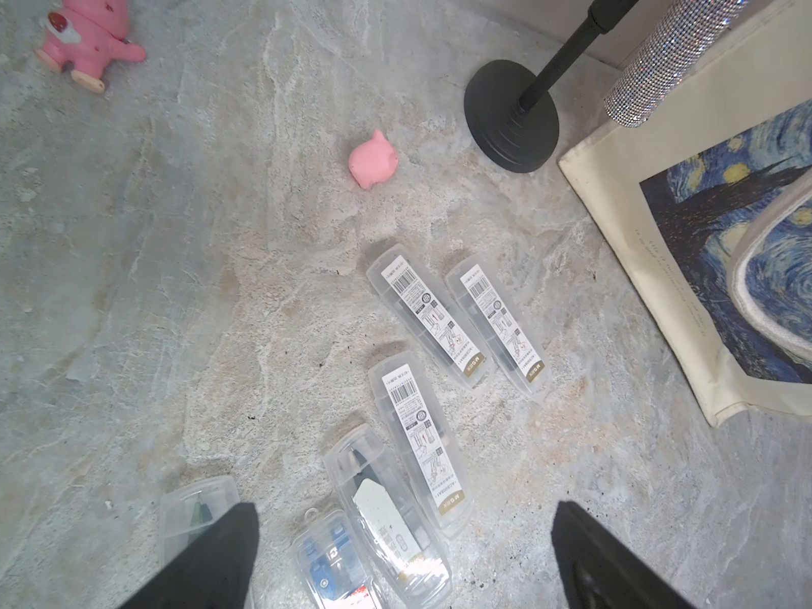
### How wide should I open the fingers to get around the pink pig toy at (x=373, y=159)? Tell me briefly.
Looks like 4.0 centimetres.

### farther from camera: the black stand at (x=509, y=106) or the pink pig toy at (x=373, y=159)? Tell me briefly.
The farther one is the black stand.

